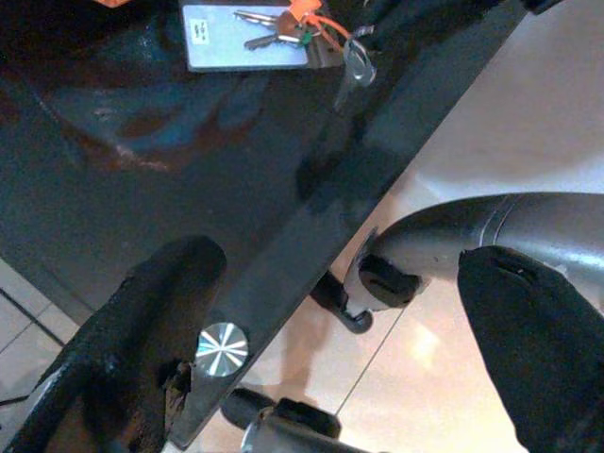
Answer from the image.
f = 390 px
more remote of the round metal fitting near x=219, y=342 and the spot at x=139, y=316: round metal fitting near x=219, y=342
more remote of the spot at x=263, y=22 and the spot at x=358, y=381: spot at x=358, y=381
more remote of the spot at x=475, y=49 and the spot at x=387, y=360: spot at x=387, y=360
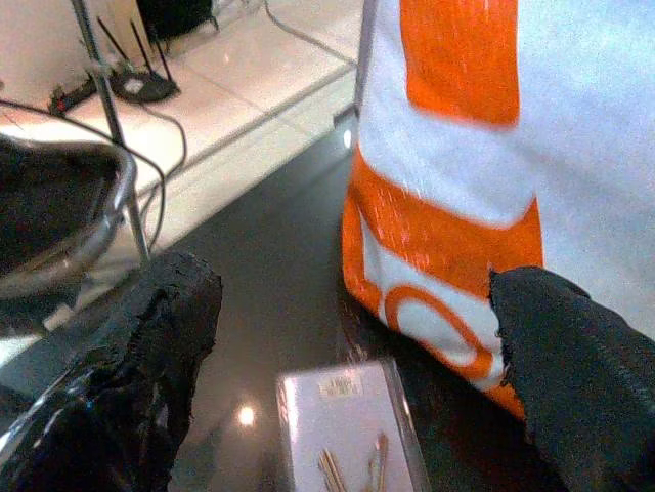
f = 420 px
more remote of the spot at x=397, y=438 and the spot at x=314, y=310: spot at x=314, y=310
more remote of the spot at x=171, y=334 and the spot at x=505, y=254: spot at x=505, y=254
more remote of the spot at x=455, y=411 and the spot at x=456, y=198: spot at x=455, y=411
